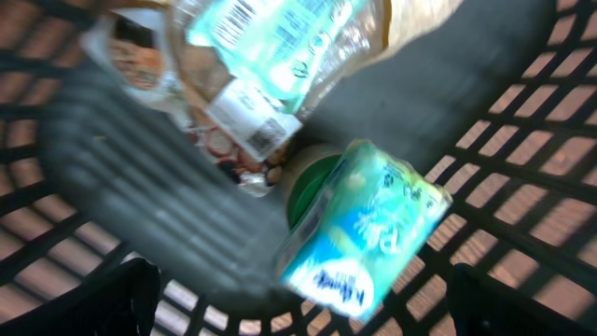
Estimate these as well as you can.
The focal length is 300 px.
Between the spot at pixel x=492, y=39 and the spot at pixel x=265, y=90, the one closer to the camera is the spot at pixel x=265, y=90.
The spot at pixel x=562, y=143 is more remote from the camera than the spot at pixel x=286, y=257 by 1.0 inches.
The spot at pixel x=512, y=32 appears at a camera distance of 9.4 inches.
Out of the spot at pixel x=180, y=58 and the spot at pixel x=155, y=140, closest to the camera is the spot at pixel x=180, y=58.
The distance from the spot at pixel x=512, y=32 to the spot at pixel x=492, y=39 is 0.7 inches.
